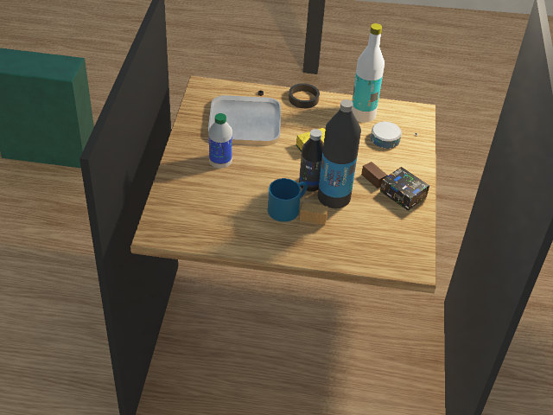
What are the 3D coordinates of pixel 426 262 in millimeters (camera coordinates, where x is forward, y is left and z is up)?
(2067, -370, -135)

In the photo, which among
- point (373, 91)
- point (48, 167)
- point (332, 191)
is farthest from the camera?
point (48, 167)

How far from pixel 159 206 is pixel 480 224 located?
1045 mm

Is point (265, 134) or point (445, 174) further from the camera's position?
point (445, 174)

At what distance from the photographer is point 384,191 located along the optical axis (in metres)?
2.225

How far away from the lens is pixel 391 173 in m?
2.228

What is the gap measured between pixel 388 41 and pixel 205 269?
1.826 metres

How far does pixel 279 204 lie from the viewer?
2.101m

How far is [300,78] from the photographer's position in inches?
162.48

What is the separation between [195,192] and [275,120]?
0.372m

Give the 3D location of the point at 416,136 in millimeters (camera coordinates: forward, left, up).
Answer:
(2411, -402, 205)

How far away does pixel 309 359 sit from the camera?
2949 mm

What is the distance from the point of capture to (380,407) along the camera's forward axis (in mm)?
2823

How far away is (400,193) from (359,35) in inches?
94.64

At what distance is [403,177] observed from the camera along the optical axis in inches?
87.31

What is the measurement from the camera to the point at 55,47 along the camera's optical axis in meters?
4.209

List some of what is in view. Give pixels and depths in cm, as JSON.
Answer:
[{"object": "bottle", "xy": [368, 78], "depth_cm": 233.5}]
